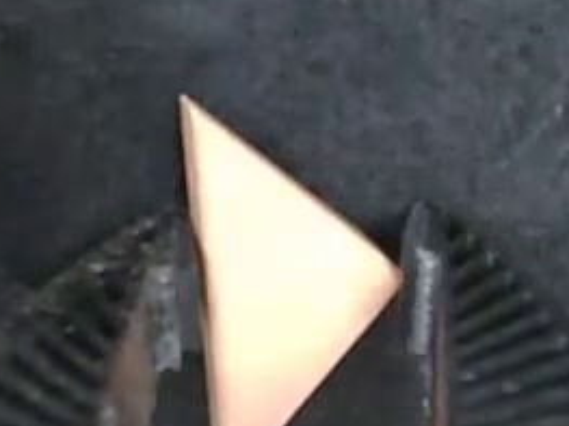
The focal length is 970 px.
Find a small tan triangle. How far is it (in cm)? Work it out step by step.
Location: (299, 282)
Opposite edges: (206, 292), (398, 274)
Apparent span = sqrt((398 - 206)**2 + (292 - 274)**2) = 193 px
Physical span ~ 2.4 cm
Depth = focal length * physical span / apparent span = 970 * 2.4 / 193 = 12.1 cm
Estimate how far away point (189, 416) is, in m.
0.14
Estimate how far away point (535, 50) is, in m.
0.12
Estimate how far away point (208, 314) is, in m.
0.12
